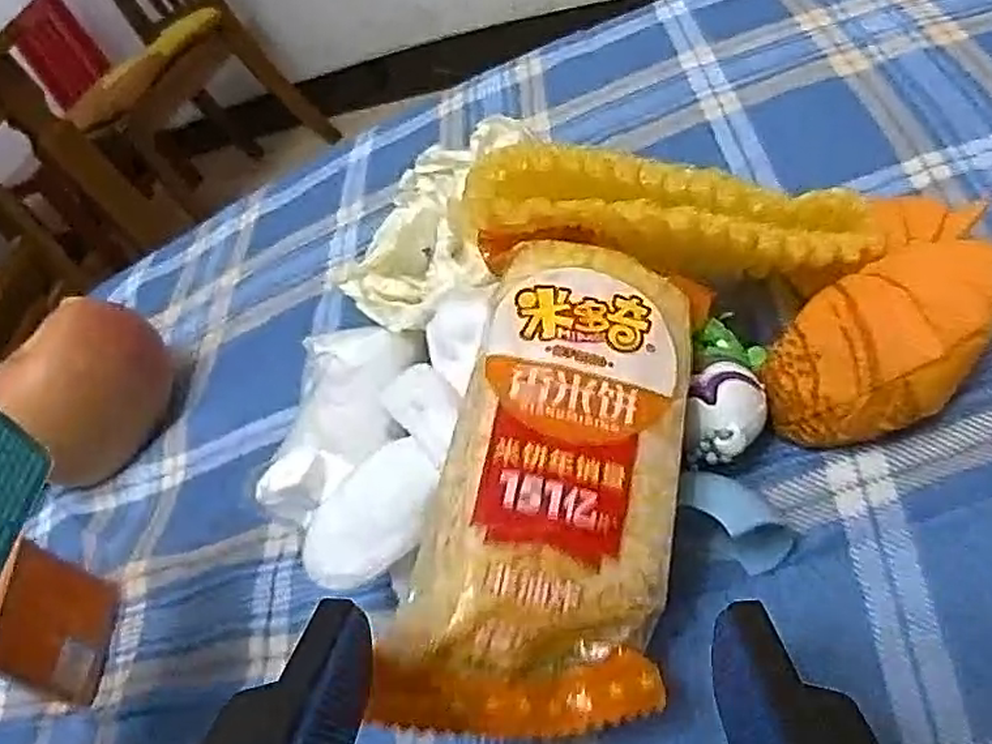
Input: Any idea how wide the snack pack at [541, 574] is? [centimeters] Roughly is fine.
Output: approx. 4 centimetres
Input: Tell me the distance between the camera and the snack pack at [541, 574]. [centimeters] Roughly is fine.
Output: approx. 12 centimetres
